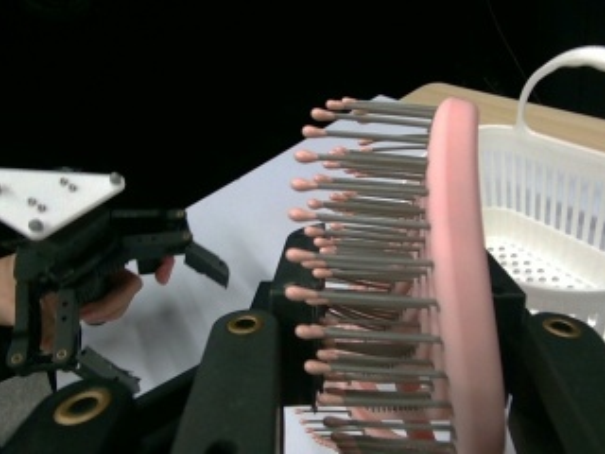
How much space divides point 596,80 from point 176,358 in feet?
4.41

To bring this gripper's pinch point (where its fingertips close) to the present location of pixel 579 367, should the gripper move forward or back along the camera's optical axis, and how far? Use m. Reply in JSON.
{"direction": "back", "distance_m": 0.056}

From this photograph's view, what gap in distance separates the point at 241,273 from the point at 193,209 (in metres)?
0.16

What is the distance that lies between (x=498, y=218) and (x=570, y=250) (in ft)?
0.18

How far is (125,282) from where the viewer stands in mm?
328

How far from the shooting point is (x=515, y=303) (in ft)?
0.23

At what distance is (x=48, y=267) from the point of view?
275 mm

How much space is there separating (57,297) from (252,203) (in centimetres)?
25.0

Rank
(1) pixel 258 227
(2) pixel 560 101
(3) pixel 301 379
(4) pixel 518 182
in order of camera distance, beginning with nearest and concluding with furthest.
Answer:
1. (3) pixel 301 379
2. (4) pixel 518 182
3. (1) pixel 258 227
4. (2) pixel 560 101

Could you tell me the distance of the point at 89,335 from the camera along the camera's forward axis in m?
0.41

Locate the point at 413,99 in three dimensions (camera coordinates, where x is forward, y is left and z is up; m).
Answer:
(0.585, -0.161, 0.186)

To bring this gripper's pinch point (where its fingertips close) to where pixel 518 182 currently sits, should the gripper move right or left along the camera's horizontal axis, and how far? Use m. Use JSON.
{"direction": "right", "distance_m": 0.137}

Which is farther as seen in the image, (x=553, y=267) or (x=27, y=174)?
(x=553, y=267)

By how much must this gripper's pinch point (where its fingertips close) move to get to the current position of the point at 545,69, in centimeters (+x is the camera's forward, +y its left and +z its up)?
(10.8, -11.8, 9.5)

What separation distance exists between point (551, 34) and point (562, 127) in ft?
3.10

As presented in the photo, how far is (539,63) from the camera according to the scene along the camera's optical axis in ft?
3.94

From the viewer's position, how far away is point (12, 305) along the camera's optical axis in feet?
0.97

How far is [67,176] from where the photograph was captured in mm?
265

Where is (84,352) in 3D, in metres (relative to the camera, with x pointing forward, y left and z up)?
(0.265, 0.134, -0.078)

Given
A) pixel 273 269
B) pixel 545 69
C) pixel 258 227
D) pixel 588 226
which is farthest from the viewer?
pixel 258 227

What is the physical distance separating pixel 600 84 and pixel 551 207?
1.17 meters

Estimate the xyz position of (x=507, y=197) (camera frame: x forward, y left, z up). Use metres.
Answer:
(0.298, -0.155, 0.022)

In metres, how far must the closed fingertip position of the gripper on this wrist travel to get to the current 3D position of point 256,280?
0.29

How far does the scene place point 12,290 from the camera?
0.29 metres

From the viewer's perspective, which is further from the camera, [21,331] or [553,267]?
[553,267]

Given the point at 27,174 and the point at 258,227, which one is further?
the point at 258,227

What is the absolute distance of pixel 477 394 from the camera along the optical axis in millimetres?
58
